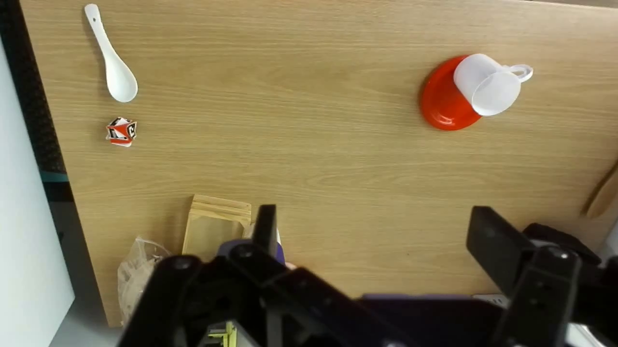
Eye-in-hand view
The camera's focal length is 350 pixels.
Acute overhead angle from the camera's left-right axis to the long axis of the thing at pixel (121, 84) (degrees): 86
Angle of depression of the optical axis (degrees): 60
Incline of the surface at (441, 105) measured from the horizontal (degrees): 1
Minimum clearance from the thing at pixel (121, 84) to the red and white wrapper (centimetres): 3.0
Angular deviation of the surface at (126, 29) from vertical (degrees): 90
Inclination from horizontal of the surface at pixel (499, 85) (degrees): 16
